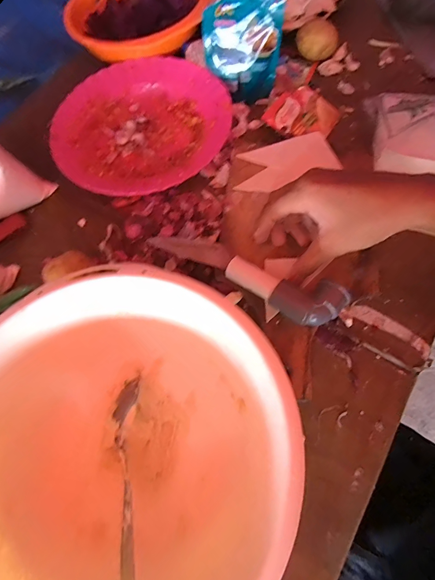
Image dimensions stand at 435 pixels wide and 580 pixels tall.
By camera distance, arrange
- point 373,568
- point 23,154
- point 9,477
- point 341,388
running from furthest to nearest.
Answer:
point 23,154 → point 373,568 → point 341,388 → point 9,477

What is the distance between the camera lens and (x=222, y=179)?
0.413m

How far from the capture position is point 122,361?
1.072 feet

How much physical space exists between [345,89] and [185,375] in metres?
0.421

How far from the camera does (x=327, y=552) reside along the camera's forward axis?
26.4 centimetres

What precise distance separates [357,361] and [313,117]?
306mm

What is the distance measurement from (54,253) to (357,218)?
1.052 ft

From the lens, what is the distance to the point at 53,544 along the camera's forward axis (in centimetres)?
26.1

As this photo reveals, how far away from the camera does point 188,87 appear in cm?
45.5

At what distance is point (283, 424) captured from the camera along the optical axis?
217 millimetres

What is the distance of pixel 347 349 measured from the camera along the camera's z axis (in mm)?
327

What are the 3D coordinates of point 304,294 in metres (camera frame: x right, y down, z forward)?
(0.078, 0.004, 0.306)

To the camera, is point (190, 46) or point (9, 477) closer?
point (9, 477)

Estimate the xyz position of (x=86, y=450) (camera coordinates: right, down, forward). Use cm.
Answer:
(-11.7, 14.4, 30.9)

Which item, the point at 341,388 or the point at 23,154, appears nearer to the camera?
the point at 341,388

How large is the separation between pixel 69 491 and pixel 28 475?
0.119 ft

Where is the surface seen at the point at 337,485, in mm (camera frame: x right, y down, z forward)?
(100, 163, 283)

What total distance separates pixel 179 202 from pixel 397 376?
0.291 meters

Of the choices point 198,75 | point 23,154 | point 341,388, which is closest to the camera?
point 341,388

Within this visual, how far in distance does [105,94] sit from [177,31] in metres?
0.127

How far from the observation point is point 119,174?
0.415m

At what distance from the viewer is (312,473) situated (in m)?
0.286

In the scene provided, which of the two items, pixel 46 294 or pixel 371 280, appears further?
pixel 371 280
